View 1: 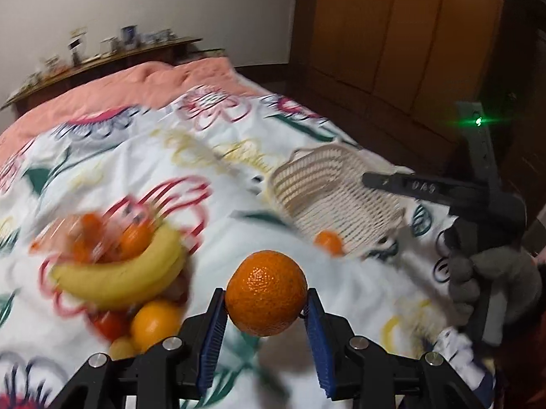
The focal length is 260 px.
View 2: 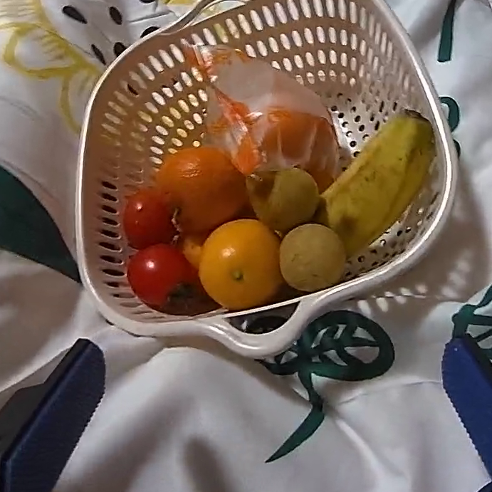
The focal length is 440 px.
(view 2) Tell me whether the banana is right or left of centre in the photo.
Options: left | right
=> right
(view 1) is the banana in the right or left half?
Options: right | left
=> left
